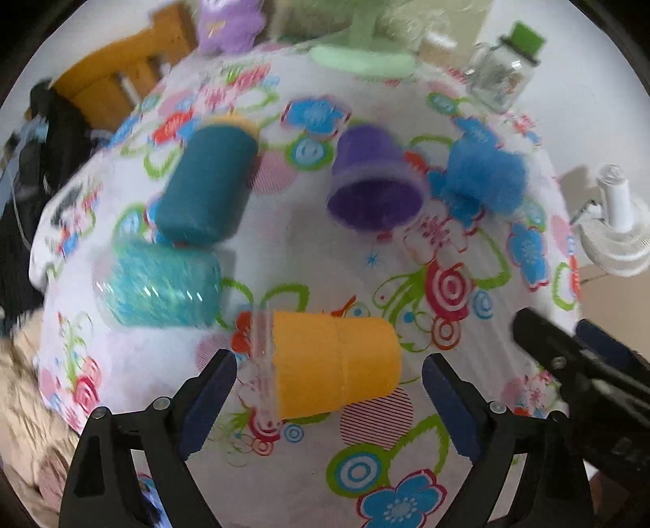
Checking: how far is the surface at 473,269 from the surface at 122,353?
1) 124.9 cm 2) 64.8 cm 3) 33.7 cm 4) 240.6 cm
3
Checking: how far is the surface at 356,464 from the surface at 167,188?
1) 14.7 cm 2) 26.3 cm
2
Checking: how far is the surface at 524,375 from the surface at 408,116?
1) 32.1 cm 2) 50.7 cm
1
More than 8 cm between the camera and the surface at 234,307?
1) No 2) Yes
2
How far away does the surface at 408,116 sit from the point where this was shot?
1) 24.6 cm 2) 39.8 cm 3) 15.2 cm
1
